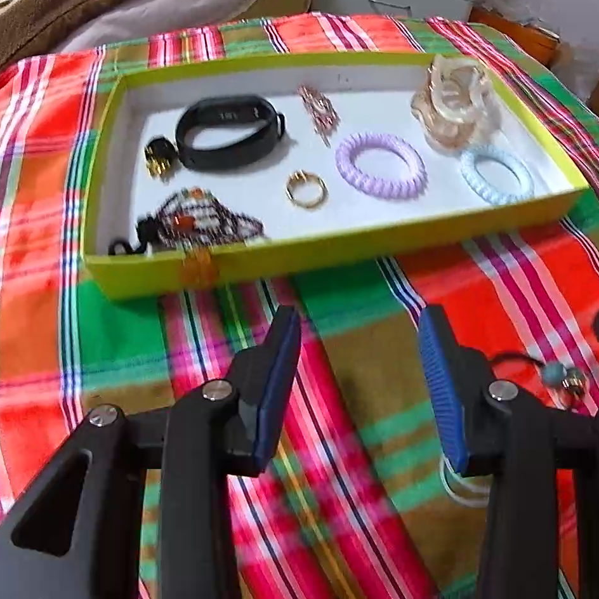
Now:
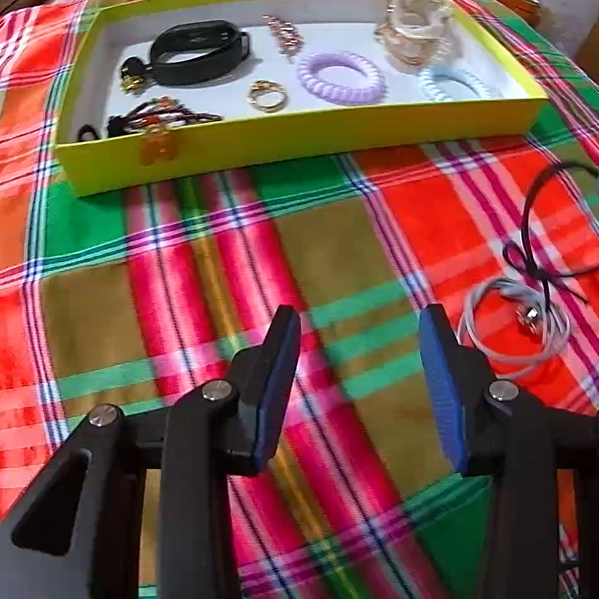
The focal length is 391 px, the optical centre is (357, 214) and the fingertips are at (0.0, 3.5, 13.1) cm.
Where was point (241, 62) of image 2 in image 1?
[275, 145]
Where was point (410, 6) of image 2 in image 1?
[448, 76]
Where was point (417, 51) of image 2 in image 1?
[456, 129]
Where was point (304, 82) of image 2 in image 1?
[343, 173]
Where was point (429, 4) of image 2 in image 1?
[468, 72]
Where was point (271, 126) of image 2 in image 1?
[316, 242]
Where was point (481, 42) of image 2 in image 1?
[520, 117]
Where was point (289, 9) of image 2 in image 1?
[322, 78]
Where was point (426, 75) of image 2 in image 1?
[467, 160]
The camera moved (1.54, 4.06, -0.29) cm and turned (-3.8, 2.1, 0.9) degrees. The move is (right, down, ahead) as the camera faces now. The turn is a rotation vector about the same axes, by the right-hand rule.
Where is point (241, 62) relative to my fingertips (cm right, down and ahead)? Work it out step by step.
In image 1: (275, 145)
Lens distortion: too large to triangulate
Depth by eye ≈ 23.0 cm
Right of the camera ≈ -7.5 cm
Down from the camera ≈ -9.8 cm
From the fingertips = (right, down, depth) − fingertips = (-7.5, -9.8, 23.0) − (0.0, 3.5, 13.1) = (-7.5, -13.3, 9.9) cm
Between the fingers? no
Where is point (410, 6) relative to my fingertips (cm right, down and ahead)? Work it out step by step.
In image 1: (448, 76)
Lens distortion: too large to triangulate
Depth by eye ≈ 25.8 cm
Right of the camera ≈ 3.9 cm
Down from the camera ≈ -15.5 cm
From the fingertips = (right, down, depth) − fingertips = (3.9, -15.5, 25.8) − (0.0, 3.5, 13.1) = (3.9, -19.0, 12.7) cm
Between the fingers? no
